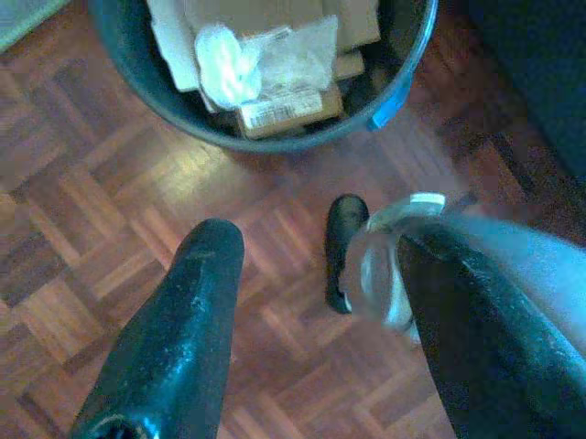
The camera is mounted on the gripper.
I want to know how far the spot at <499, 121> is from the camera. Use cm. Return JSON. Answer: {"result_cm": 62.0}
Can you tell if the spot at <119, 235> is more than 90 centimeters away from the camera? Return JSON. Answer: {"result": false}
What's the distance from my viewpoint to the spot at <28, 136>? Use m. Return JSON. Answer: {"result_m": 0.600}
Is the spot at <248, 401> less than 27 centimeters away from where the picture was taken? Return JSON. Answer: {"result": false}
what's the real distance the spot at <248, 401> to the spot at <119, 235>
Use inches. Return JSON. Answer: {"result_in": 14.2}
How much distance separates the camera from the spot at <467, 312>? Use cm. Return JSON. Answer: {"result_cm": 6.8}
